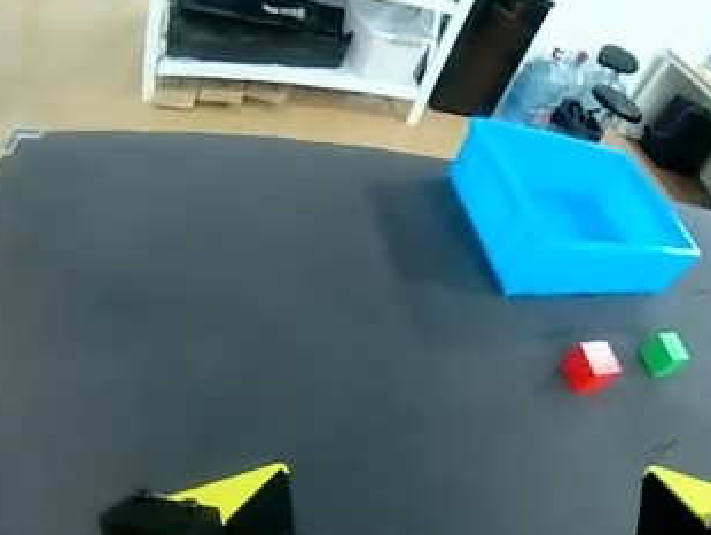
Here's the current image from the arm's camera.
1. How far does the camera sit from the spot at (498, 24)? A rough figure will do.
roughly 1.79 meters
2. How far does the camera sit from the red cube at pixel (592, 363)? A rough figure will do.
roughly 0.32 meters
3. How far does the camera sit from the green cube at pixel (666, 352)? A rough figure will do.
roughly 0.35 meters
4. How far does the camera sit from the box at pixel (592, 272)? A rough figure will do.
roughly 0.38 meters
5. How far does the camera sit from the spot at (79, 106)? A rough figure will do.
roughly 1.52 meters
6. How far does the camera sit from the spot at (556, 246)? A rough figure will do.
roughly 0.34 meters
